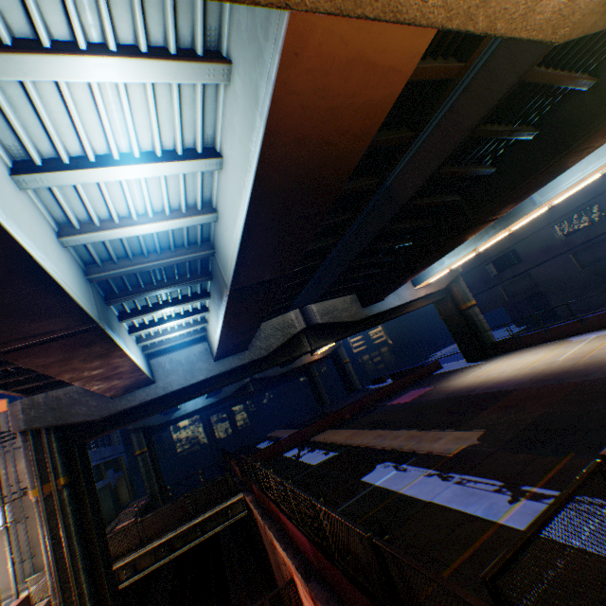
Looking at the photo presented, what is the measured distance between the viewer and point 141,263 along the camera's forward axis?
828 cm

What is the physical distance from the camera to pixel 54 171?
15.7ft

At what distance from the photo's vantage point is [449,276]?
87.5ft

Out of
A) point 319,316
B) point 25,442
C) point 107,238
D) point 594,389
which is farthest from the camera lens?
point 319,316

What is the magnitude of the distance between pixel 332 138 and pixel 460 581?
320 inches

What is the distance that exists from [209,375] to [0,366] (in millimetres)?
8985

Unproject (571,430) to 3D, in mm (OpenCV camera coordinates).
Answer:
(7932, 3763, 8953)

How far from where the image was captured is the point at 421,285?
25266 millimetres

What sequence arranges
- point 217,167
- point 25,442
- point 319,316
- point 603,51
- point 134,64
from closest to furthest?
point 134,64
point 217,167
point 603,51
point 25,442
point 319,316

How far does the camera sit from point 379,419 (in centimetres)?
2094

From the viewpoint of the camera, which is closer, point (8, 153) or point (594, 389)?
point (8, 153)

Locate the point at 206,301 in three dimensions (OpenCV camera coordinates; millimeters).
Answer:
(-4237, -63, 13359)

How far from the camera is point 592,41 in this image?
25.7 ft

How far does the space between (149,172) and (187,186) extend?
49.2 inches

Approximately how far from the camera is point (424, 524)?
7652 millimetres

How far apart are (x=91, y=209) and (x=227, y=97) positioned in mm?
3551

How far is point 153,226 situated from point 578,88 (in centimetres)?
1264

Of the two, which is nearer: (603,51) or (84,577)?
(603,51)

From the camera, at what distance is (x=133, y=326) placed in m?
12.5

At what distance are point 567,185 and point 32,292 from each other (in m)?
20.4

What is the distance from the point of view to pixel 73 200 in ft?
19.2

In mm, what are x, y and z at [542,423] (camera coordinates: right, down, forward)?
(8008, 4044, 10148)

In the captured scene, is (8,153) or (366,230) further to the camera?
(366,230)
